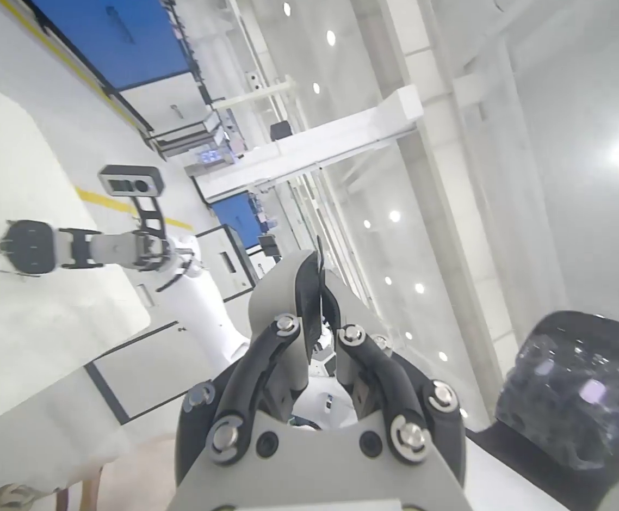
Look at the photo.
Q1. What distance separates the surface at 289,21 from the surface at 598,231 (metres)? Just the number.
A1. 5.3

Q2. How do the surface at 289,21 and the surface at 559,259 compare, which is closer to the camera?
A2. surface at 559,259

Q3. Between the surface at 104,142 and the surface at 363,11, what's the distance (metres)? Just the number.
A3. 3.6

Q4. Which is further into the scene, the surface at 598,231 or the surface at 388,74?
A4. surface at 388,74

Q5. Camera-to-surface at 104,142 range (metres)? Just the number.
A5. 2.3

